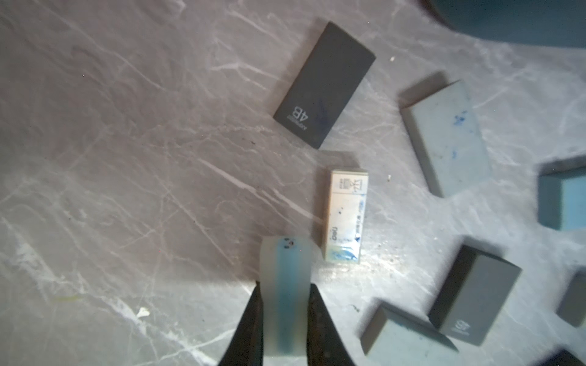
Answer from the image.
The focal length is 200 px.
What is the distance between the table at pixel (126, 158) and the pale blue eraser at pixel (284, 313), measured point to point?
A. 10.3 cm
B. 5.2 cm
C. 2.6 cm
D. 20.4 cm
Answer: A. 10.3 cm
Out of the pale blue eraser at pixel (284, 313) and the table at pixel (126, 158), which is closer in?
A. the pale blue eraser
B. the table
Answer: A. the pale blue eraser
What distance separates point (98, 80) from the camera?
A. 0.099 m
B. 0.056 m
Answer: A. 0.099 m
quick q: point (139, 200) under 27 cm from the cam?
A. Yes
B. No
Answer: A. Yes
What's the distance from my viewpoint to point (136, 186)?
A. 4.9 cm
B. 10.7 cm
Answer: B. 10.7 cm
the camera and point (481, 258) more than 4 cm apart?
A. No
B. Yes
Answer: B. Yes
